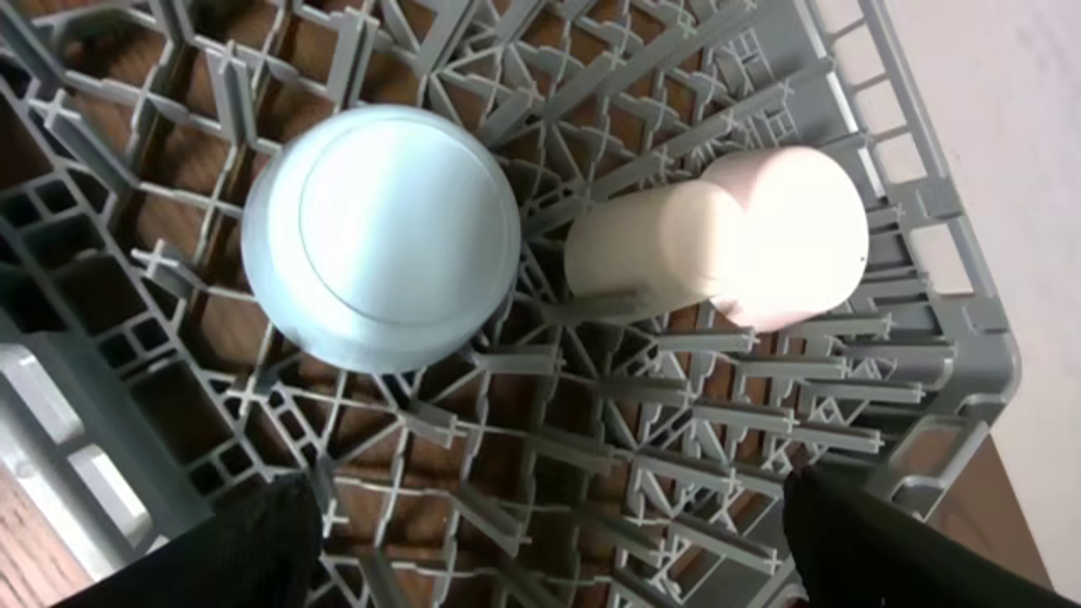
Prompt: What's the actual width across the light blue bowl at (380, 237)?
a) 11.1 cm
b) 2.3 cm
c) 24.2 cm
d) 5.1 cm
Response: a) 11.1 cm

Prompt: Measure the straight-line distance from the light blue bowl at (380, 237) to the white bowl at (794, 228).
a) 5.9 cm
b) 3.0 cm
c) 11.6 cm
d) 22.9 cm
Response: d) 22.9 cm

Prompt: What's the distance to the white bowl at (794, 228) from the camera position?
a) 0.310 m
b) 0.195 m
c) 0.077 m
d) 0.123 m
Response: a) 0.310 m

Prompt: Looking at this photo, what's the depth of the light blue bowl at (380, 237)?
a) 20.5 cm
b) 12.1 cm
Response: a) 20.5 cm

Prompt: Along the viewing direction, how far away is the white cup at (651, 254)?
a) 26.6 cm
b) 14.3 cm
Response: a) 26.6 cm

